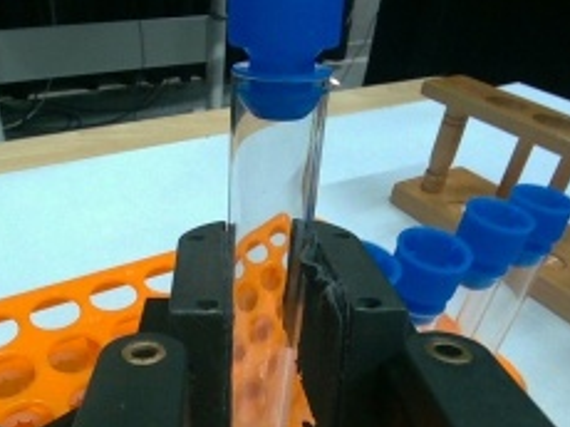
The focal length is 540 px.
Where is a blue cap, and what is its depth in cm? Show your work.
Location: (496, 227)
Opposite edges: (473, 289), (504, 202)
Apparent size = sqrt((504 - 473)^2 + (289 - 202)^2) = 92 px
Physical size: about 2.3 cm
Depth = focal length * physical size / apparent size = 540 * 2.3 / 92 = 13.5 cm
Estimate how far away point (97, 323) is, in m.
0.192
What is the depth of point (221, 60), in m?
1.809
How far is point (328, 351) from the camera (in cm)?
8.0
